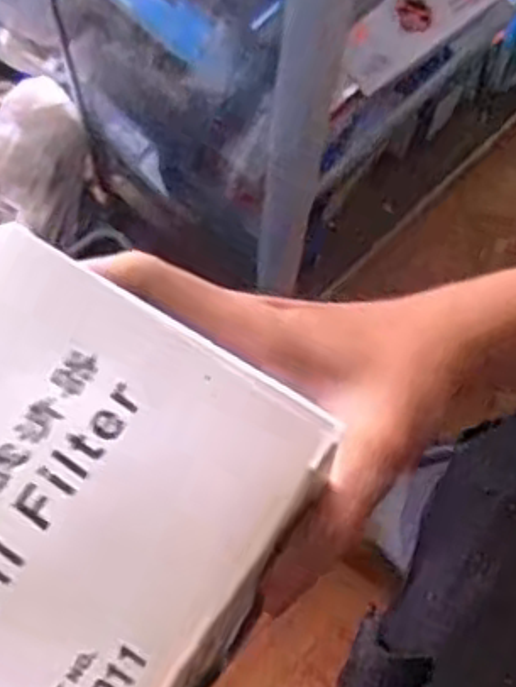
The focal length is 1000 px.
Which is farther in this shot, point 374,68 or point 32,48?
point 32,48

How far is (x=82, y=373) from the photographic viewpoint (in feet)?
0.871

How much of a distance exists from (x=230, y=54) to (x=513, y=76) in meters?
0.744

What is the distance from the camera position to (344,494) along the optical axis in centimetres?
33.4

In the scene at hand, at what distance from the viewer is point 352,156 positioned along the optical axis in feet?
3.988

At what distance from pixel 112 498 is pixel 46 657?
0.133 ft

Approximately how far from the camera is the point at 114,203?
152.4cm

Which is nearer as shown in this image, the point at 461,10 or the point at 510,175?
the point at 461,10

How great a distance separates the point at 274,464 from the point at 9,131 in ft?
3.707

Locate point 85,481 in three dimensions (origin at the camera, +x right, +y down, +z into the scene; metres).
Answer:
(-0.044, 0.035, 0.258)

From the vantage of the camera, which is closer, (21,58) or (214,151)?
(214,151)

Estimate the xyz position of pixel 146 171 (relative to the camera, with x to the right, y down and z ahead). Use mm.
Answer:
(-151, -232, 1332)

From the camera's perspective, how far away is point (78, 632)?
251mm

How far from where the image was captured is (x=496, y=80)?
5.259 ft

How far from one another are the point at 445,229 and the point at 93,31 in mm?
701

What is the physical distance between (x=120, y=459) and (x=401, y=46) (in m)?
0.943

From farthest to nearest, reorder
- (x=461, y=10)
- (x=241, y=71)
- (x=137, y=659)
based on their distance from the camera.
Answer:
(x=461, y=10)
(x=241, y=71)
(x=137, y=659)

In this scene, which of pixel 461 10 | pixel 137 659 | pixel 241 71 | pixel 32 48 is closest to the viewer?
pixel 137 659

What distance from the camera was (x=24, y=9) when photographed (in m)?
1.513

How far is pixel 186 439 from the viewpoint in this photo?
0.262 m

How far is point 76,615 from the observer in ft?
0.827

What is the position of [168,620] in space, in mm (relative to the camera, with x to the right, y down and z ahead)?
(-22, 68, 252)

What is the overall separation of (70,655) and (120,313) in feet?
0.284
